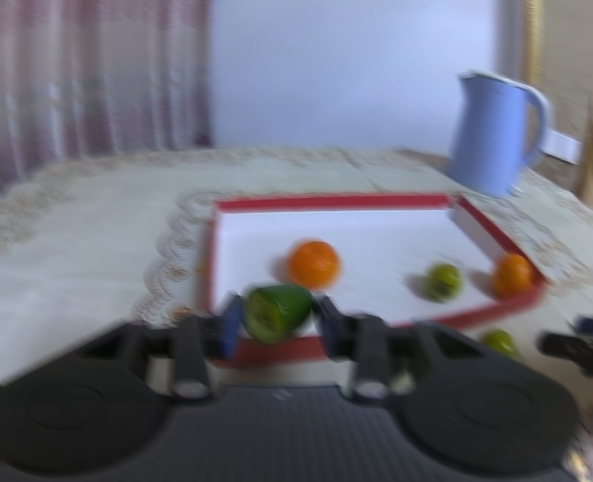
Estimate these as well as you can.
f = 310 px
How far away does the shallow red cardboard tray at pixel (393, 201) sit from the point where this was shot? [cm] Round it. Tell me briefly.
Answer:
Somewhere near 36 centimeters.
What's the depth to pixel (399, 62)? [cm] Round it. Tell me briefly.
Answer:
The camera is 94 centimeters from pixel (399, 62).
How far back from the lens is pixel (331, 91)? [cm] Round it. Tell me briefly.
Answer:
107 centimeters, roughly.
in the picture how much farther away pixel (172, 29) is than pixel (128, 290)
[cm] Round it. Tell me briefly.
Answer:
65 centimeters behind.
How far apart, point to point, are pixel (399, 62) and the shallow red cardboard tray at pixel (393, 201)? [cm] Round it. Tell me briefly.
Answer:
Close to 87 centimeters.
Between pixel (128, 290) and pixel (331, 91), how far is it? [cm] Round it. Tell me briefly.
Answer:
That's roughly 107 centimeters.
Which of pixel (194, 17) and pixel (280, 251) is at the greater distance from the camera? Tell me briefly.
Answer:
My answer is pixel (194, 17).
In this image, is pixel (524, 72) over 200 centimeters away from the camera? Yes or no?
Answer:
no
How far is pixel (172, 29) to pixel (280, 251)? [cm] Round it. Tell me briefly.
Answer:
Around 109 centimeters.
